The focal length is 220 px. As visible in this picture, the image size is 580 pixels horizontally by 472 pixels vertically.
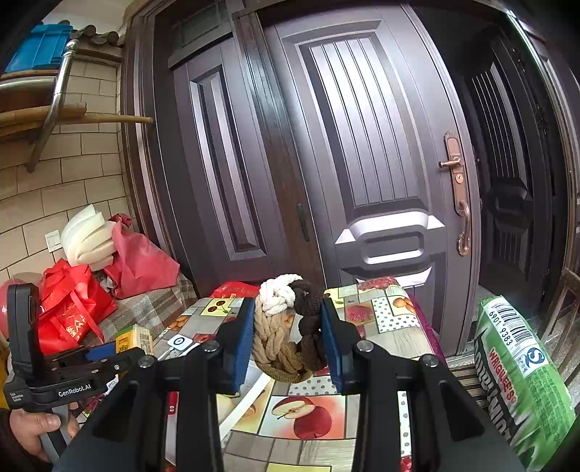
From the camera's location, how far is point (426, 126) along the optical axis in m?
0.709

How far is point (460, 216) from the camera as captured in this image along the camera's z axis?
0.769 metres

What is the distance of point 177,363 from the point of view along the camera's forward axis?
6.8cm

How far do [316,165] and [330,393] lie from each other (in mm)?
828

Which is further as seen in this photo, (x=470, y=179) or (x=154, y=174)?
(x=154, y=174)

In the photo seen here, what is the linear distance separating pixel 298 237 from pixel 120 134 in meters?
1.244

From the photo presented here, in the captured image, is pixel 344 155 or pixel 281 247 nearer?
pixel 344 155

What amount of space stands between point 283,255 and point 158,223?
2.104ft

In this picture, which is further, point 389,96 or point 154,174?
point 154,174

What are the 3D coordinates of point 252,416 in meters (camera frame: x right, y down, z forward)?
(-0.070, 0.337, 0.342)

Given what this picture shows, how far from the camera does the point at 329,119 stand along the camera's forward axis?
2.706 feet

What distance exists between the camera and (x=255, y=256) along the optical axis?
1101 millimetres

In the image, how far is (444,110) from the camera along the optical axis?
654 millimetres

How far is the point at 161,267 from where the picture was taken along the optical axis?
823 millimetres

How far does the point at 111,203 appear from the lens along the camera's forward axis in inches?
36.40

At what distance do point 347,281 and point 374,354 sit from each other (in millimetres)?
985

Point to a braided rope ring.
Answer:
(286, 337)

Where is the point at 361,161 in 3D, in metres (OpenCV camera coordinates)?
(0.306, -0.349, 0.842)
